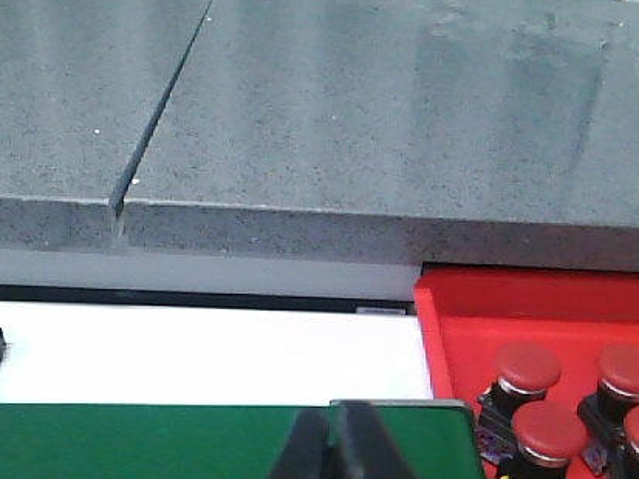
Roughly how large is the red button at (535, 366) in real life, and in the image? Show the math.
Real span: about 3.5 cm
Edges: (497, 366), (559, 366)
Span in the image = 559 - 497 = 62 px
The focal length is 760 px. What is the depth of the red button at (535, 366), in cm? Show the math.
Depth = focal length * real span / span in the image = 760 * 3.5 / 62 = 42.9 cm
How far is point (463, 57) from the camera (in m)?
0.81
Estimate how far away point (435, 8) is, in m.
0.96
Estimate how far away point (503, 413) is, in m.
0.44
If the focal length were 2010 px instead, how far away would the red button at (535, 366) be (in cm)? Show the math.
Depth = focal length * real span / span in the image = 2010 * 3.5 / 62 = 113.5 cm
